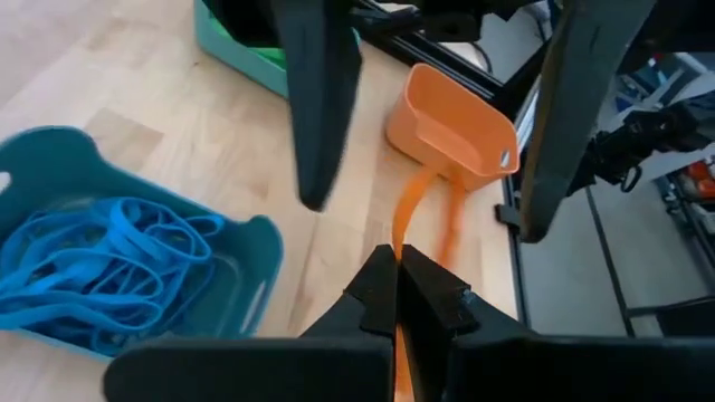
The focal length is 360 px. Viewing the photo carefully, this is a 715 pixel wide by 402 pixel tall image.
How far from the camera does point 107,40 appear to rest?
1.025 feet

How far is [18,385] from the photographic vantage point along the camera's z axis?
18.5cm

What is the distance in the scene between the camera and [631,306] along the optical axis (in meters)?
2.019

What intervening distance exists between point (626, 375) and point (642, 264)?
293.4cm

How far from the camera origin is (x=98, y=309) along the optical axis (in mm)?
187

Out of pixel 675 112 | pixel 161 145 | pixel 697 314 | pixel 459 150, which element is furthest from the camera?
pixel 697 314

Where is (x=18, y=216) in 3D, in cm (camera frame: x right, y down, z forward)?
(-19.5, 0.7, 20.5)

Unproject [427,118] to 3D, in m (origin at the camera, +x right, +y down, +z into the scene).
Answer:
(0.086, -0.111, 0.468)

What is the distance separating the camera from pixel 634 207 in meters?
2.694

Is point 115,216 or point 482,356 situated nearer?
point 482,356

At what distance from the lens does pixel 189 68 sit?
1.110 feet

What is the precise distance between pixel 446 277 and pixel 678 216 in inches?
150.04

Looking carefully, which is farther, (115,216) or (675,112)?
(675,112)

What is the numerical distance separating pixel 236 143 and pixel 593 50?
293mm

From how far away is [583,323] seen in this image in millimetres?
1748

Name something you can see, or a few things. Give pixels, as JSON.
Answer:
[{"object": "orange rubber band", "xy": [404, 212]}]

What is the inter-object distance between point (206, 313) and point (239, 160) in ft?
0.439

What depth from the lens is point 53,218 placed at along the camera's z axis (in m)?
0.211
